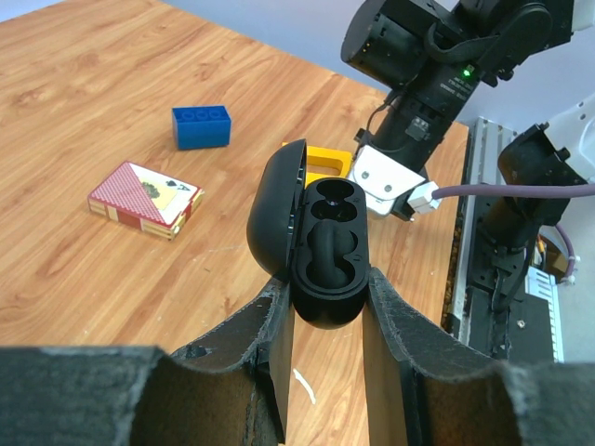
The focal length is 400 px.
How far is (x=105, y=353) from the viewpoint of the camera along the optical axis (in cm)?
3.6

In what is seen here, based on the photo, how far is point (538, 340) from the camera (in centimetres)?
41.3

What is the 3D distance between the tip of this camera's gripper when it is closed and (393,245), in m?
0.34

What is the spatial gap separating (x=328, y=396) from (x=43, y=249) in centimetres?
29.2

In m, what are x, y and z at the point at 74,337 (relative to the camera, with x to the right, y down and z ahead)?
(-0.180, 0.094, 0.342)

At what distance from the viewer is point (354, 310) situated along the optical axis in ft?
0.39

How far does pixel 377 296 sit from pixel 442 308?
0.35 metres

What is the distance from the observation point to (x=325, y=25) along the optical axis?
0.73 metres

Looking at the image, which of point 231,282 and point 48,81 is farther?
point 48,81

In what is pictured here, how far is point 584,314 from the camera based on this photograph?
0.45 m

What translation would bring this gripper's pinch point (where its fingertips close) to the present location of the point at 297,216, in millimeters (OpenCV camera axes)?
(-12, -21, -22)

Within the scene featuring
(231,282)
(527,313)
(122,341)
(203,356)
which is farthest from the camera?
(527,313)

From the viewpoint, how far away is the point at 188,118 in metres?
0.49

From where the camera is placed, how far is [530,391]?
0.103 ft

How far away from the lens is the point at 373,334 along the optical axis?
3.99 inches

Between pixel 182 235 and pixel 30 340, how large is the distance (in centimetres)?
15.4

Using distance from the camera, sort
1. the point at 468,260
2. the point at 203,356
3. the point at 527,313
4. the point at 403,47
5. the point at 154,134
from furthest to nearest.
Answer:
1. the point at 154,134
2. the point at 468,260
3. the point at 527,313
4. the point at 403,47
5. the point at 203,356

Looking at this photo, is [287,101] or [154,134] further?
[287,101]

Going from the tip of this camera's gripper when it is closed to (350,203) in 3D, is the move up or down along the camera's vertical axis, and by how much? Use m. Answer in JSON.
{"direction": "up", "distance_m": 0.026}

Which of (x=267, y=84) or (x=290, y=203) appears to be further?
(x=267, y=84)

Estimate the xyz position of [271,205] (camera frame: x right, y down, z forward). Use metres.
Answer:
(-0.007, -0.005, 0.116)

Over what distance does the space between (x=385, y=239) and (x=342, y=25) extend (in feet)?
1.46

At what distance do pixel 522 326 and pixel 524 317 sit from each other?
1.7 centimetres

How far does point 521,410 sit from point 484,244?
0.51 metres

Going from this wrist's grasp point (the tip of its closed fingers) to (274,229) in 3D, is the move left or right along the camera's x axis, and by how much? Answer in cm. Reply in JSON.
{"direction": "left", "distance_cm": 1.9}

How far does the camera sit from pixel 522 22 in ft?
0.88

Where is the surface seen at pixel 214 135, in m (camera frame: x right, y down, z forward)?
(-0.102, -0.109, 0.509)
